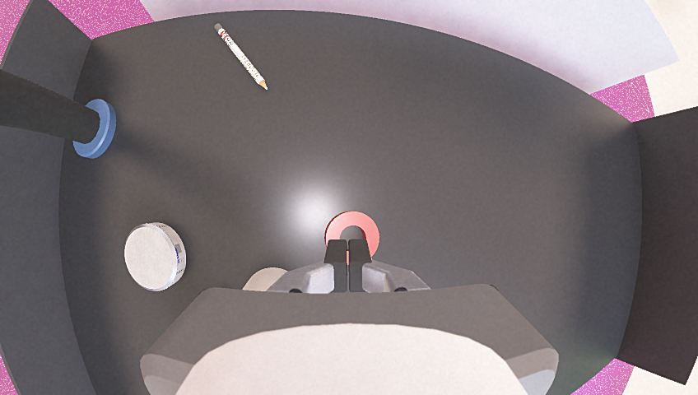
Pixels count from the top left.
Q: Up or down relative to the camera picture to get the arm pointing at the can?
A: down
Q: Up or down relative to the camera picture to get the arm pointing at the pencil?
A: up
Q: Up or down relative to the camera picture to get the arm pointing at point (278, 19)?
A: up
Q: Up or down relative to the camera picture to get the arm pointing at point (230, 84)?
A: up
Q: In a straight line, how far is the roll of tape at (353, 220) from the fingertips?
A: ~164 mm
